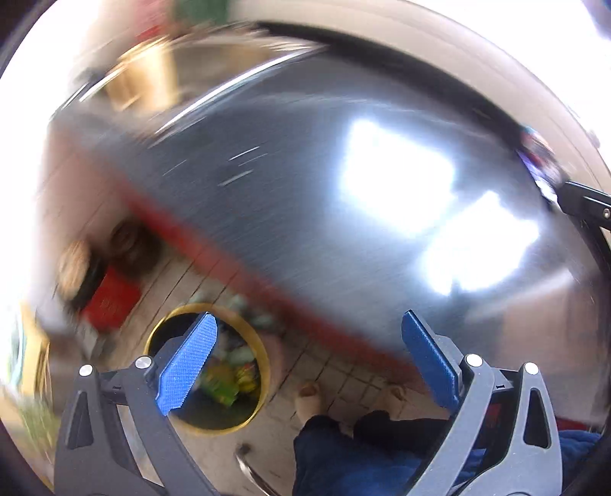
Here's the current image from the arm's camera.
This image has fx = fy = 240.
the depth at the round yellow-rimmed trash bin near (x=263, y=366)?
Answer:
360 millimetres
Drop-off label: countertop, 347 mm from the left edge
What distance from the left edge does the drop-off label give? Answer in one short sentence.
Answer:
The label gives 347 mm from the left edge.
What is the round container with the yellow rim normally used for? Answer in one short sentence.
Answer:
It is normally used for holding trash.
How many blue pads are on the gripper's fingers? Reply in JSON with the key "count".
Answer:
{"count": 2}
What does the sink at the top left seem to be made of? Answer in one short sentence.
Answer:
It seems to be made of metal, probably stainless steel.
